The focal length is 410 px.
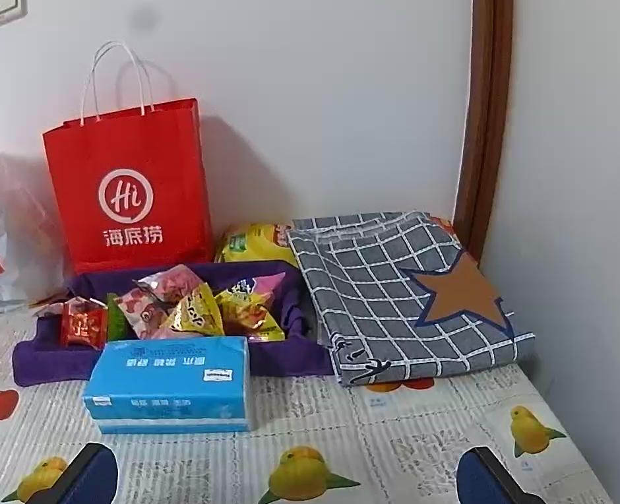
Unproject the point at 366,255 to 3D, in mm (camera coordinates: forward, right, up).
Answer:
(618, 86, -4)

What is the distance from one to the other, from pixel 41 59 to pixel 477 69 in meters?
0.71

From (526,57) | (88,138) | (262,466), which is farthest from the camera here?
(526,57)

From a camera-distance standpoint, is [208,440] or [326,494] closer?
[326,494]

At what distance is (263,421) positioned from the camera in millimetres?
363

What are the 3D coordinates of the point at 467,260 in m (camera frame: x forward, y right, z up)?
(0.580, 0.235, -0.006)

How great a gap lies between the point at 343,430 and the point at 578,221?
0.42m

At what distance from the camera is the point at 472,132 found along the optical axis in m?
0.67

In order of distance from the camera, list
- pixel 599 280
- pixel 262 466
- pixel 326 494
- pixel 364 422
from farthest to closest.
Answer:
pixel 599 280 → pixel 364 422 → pixel 262 466 → pixel 326 494

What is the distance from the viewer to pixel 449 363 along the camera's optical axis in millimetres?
418

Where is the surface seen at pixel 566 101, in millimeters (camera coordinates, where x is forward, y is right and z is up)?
(463, 357, 231)

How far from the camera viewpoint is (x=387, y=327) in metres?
0.47

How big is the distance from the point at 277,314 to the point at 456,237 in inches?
16.94

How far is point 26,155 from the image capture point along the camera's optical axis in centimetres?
56.6

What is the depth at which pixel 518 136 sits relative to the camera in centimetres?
59.2

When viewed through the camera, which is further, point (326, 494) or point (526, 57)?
point (526, 57)

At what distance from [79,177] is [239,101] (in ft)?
0.88

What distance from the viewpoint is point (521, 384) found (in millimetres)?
416

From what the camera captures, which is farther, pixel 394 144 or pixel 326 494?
pixel 394 144

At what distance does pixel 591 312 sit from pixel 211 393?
0.48m

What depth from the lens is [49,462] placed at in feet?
0.96

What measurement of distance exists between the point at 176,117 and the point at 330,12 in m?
0.30

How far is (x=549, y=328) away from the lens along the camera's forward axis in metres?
0.54
